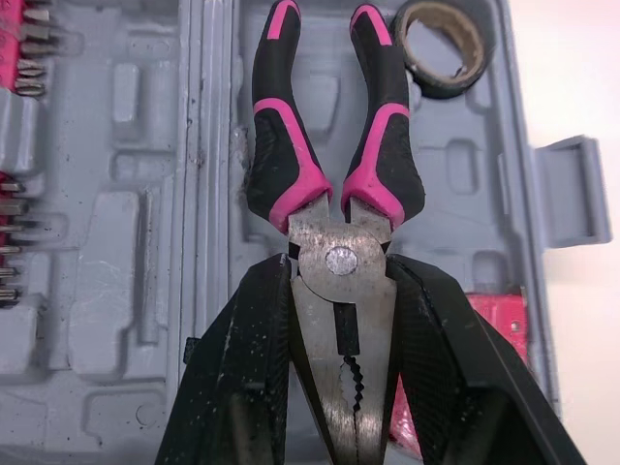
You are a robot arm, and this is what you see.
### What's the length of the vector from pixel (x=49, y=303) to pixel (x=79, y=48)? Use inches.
About 3.9 inches, straight-line.

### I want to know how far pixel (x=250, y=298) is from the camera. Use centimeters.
Roughly 7.3 centimeters from the viewpoint.

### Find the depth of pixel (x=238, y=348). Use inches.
Pixel (x=238, y=348) sits about 2.5 inches away.

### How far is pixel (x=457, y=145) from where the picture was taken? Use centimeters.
Somewhere near 15.4 centimeters.

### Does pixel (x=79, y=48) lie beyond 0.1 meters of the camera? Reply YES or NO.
YES

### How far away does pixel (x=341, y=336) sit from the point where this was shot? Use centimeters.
Looks like 8.4 centimeters.

